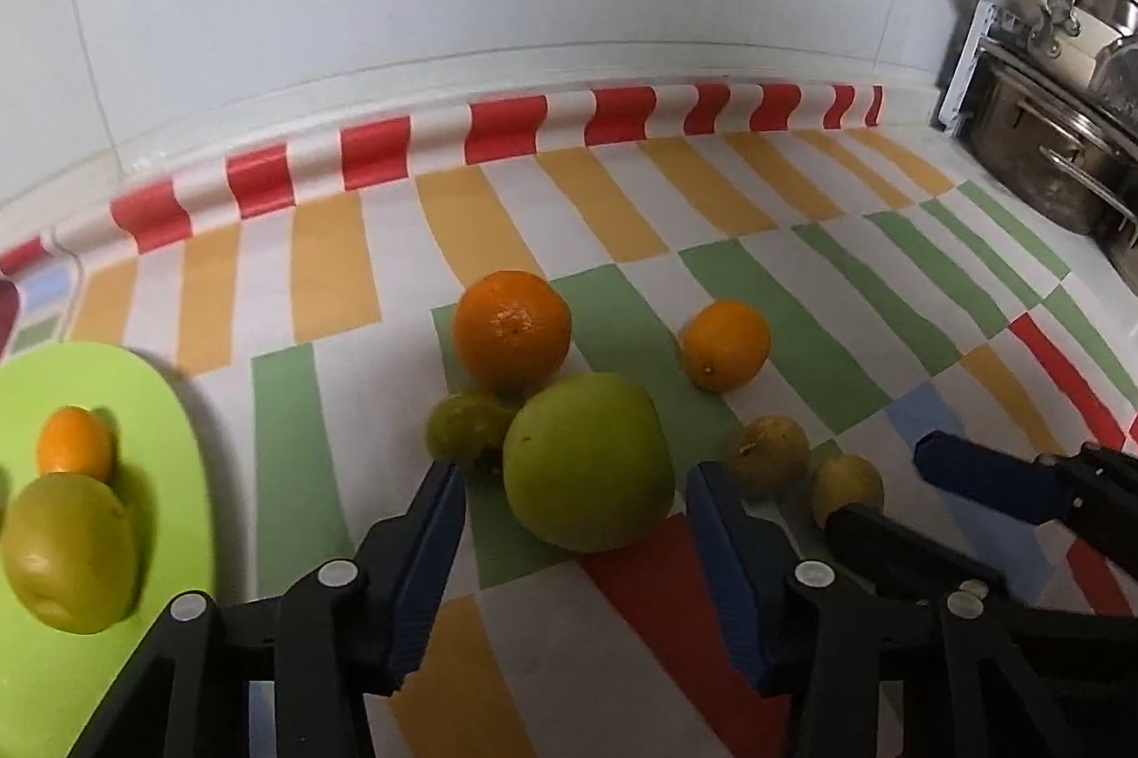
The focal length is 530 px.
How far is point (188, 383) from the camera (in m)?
0.176
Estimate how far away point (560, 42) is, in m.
0.287
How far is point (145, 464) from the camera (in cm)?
13.6
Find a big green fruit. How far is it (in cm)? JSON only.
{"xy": [588, 469], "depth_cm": 12.7}
